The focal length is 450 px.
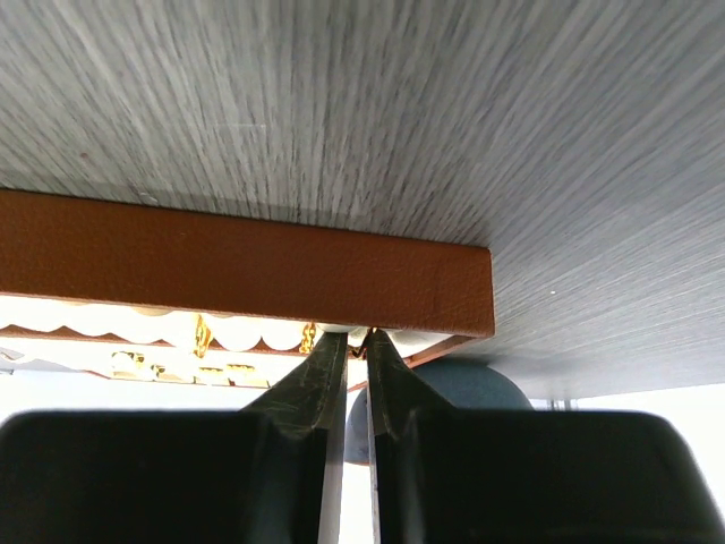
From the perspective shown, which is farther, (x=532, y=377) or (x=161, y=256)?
(x=532, y=377)

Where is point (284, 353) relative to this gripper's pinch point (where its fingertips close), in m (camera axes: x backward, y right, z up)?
(-0.011, -0.026, -0.011)

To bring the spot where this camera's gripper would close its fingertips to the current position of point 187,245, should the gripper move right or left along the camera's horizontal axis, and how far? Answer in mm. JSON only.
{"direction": "left", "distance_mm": 38}

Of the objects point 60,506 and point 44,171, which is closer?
point 60,506

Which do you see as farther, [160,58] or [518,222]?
[518,222]

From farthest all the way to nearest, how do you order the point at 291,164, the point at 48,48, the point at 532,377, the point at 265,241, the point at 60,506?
1. the point at 532,377
2. the point at 265,241
3. the point at 291,164
4. the point at 48,48
5. the point at 60,506

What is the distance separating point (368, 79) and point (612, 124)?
0.130ft

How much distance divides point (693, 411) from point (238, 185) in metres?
0.512

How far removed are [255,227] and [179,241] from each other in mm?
17

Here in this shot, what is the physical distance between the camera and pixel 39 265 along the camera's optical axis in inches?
3.74

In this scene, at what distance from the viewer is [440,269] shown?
113 millimetres

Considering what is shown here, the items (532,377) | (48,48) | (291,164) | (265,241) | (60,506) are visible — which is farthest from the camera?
(532,377)

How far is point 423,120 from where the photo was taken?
0.234ft

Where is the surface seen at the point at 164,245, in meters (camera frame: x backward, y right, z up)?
(-0.101, -0.046, 0.006)

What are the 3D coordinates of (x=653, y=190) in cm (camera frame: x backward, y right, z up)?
(-8.9, 5.8, 1.6)

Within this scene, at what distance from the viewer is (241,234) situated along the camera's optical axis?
0.345 feet

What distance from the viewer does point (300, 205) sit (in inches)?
3.95

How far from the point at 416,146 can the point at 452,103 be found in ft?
0.040

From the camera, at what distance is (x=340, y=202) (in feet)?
0.324

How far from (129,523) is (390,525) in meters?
0.059

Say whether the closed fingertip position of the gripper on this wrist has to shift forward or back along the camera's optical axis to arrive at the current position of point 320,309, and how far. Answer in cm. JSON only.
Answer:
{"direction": "back", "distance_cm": 4.5}

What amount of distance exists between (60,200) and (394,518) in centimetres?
9.6

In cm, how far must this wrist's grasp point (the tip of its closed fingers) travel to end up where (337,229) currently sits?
4.8

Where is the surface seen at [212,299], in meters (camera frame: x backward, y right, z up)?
(-0.100, -0.034, -0.006)

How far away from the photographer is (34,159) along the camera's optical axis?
0.086 m

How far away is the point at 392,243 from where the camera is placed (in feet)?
0.369

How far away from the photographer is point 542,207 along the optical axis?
9.7 centimetres
